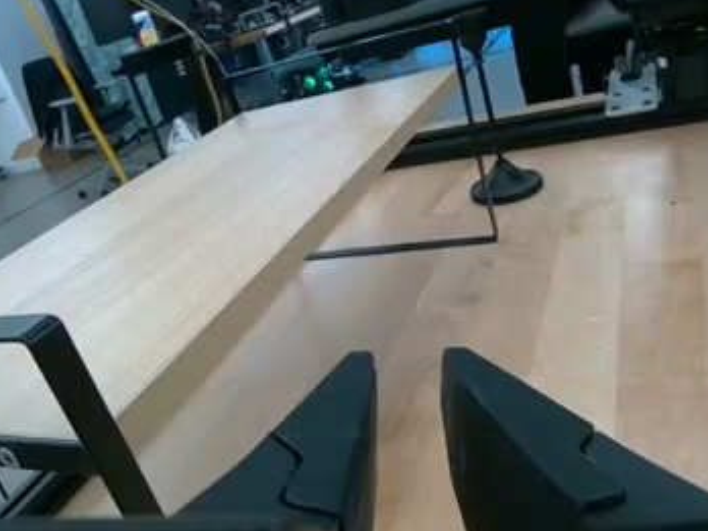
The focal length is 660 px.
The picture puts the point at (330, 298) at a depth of 540 mm.
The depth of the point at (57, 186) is 4966 mm.
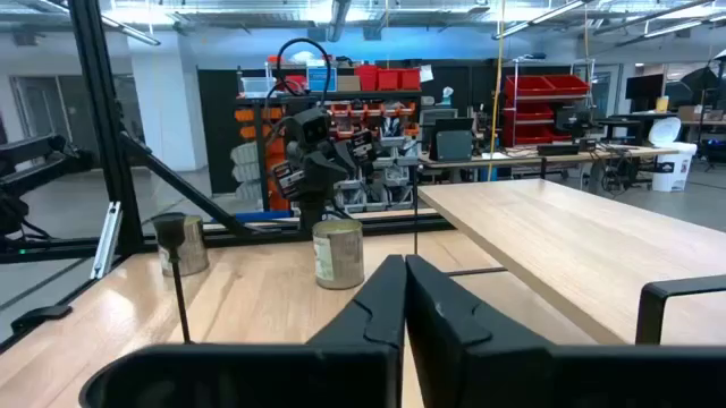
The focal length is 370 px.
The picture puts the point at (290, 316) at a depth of 485 mm.
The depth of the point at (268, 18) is 4658 mm.
